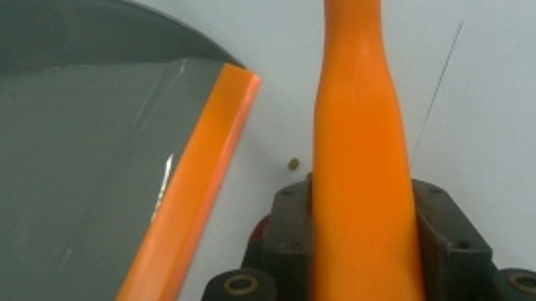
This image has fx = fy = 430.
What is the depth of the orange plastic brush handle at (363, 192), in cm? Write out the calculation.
Actual span ~ 2.2 cm
Edge pixels: (313, 192), (413, 192)
Span in pixels = 413 - 313 = 100 px
Distance = focal length * actual span / span in pixels = 430 * 2.2 / 100 = 9.5 cm
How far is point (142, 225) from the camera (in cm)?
15.8
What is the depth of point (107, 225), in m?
0.157
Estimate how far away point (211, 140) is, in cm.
17.2
